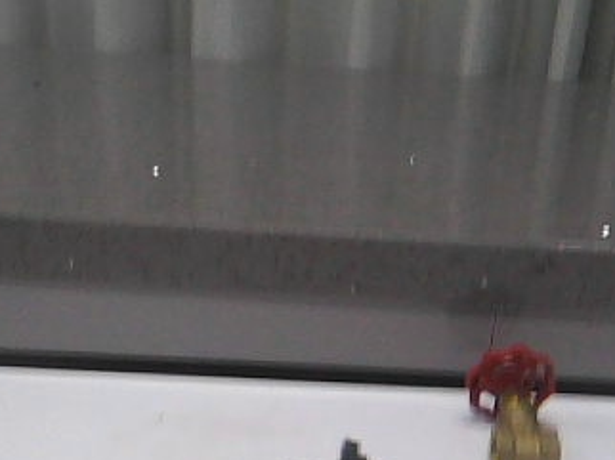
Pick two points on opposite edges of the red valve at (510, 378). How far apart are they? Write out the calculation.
Real size: about 5.1 cm
Edge pixels: (466, 386), (555, 371)
Size in the image = sqrt((555 - 466)^2 + (386 - 371)^2) = 90 px
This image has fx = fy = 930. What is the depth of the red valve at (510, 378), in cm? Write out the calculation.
Depth = focal length * real size / size in the image = 930 * 5.1 / 90 = 52.7 cm
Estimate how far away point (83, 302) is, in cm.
56.9
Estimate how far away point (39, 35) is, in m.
1.130
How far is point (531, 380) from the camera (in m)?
0.533
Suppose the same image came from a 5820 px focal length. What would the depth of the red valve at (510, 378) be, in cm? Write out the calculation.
Depth = focal length * real size / size in the image = 5820 * 5.1 / 90 = 329.8 cm
